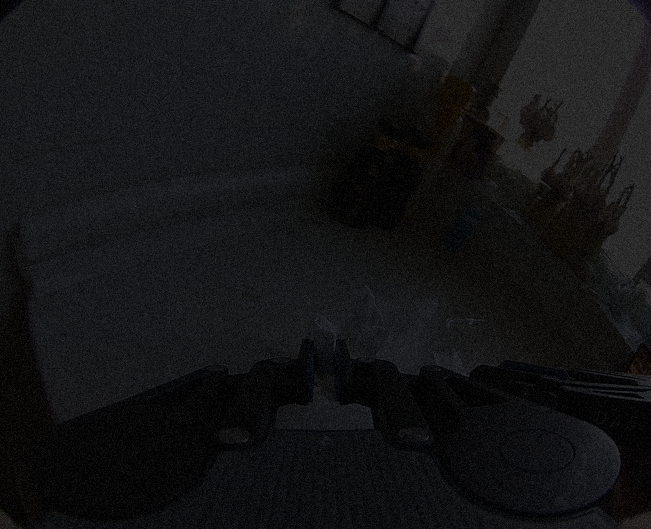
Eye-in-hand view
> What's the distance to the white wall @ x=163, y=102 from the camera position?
159 millimeters, roughly.
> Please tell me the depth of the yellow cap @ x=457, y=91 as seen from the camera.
Roughly 299 millimeters.
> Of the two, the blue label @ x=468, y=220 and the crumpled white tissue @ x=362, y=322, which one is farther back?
The blue label is farther.
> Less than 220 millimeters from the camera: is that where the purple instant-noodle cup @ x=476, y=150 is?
no
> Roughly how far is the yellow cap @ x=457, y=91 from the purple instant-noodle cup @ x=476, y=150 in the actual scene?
Approximately 116 millimeters.
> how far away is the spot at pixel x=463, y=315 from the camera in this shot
I'd estimate 327 millimeters.
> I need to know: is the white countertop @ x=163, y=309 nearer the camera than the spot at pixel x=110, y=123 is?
no
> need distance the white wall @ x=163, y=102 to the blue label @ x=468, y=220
Looks like 390 millimeters.
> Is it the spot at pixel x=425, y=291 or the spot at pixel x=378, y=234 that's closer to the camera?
The spot at pixel x=425, y=291 is nearer the lens.
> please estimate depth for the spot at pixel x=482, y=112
Estimated at 371 millimeters.
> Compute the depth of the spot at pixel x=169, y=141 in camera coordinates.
It's roughly 186 millimeters from the lens.
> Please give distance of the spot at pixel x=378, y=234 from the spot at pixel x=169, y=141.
Straight line: 276 millimeters.
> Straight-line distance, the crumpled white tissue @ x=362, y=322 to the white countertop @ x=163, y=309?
They're about 151 millimeters apart.
